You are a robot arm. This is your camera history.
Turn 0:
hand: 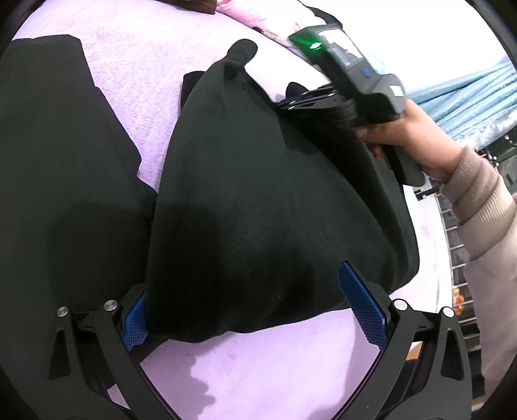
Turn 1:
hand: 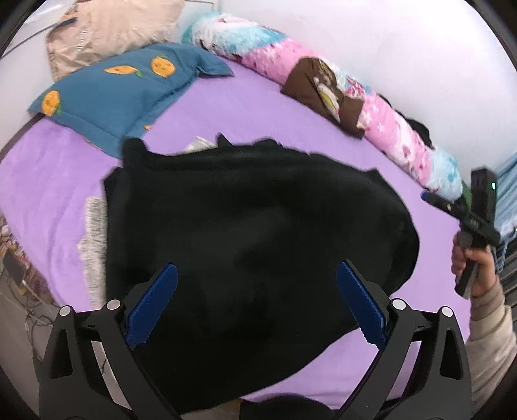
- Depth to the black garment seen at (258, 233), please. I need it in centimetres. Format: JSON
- {"estimate_cm": 21.7}
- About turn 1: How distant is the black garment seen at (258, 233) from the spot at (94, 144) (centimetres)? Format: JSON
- {"estimate_cm": 42.3}
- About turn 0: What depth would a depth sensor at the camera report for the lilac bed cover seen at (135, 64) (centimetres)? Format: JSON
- {"estimate_cm": 18.6}
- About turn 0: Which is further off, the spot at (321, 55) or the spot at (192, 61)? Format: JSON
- {"estimate": "spot at (192, 61)"}
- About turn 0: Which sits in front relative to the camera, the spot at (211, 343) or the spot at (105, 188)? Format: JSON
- {"estimate": "spot at (105, 188)"}
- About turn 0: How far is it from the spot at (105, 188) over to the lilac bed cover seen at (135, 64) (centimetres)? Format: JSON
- {"estimate_cm": 22.7}
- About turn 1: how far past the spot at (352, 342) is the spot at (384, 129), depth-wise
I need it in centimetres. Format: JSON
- {"estimate_cm": 47.3}
